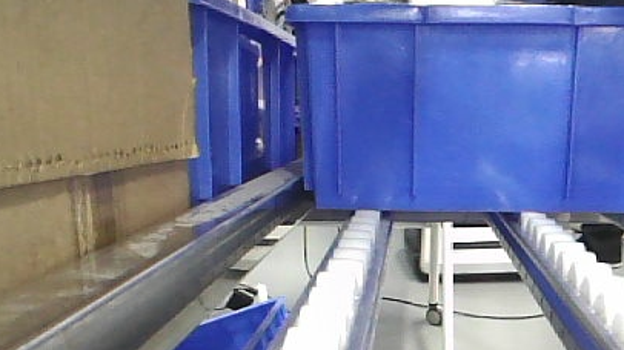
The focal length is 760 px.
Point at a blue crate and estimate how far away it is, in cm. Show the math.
Location: (506, 108)
Opposite edges: (496, 211), (498, 7)
Apparent size = √((498 - 496)² + (211 - 7)²) = 204 px
True size ≈ 17.3 cm
Depth = focal length × true size / apparent size = 760 × 17.3 / 204 = 64.5 cm
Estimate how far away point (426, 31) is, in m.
0.638
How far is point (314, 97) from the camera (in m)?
0.660
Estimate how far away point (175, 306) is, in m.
0.420
